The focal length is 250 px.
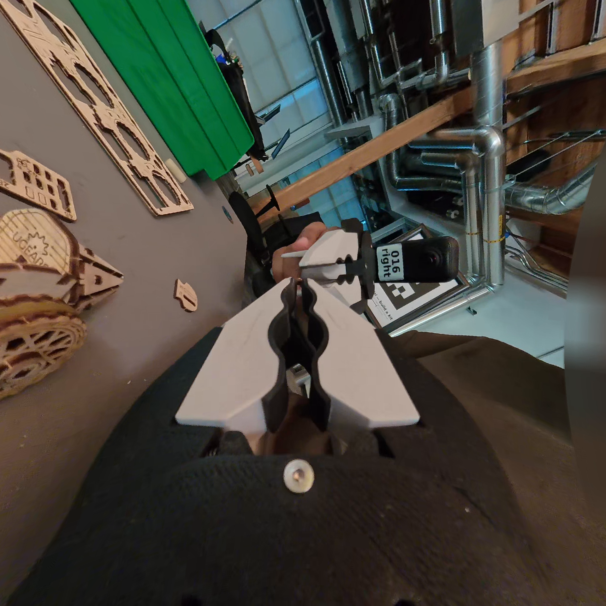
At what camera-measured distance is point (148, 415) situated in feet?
0.213

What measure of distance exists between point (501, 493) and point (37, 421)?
127 millimetres

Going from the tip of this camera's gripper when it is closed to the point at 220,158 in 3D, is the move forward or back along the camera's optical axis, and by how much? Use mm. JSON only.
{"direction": "forward", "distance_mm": 180}

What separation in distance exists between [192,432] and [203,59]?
1.239 ft

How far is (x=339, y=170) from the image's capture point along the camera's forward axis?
2613 mm

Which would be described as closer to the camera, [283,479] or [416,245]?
[283,479]

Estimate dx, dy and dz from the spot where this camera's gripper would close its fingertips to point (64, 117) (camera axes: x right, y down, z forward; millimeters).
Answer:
(-151, -103, 8)

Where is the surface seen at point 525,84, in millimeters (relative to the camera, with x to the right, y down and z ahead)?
(1864, -1830, 2132)

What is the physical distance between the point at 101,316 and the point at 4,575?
0.086 meters

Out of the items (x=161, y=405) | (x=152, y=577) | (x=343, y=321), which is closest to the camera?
(x=152, y=577)

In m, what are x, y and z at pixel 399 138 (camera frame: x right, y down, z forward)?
(0.963, -1.647, 2.539)

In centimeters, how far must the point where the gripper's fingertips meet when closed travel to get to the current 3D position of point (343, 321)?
6.1

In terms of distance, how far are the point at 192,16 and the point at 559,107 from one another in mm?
3523

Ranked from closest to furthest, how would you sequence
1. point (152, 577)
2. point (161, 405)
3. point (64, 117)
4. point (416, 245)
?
point (152, 577), point (161, 405), point (64, 117), point (416, 245)

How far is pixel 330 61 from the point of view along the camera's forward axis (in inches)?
184.01

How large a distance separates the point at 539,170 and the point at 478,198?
75.4cm

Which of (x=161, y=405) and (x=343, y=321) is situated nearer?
(x=161, y=405)

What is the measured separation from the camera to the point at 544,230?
2780 millimetres

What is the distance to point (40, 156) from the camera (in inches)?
5.10

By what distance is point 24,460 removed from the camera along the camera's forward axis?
0.241 feet

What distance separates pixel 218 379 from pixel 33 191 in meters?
0.126

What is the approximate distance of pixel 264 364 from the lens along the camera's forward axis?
0.080 meters

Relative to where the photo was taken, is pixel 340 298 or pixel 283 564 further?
pixel 340 298

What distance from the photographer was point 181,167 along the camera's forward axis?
13.23 inches

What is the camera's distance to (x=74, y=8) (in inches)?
10.00

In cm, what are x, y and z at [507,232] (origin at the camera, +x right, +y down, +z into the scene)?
(210.8, -72.8, 262.3)

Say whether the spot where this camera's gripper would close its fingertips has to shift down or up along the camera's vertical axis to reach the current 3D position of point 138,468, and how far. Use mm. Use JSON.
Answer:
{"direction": "down", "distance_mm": 50}
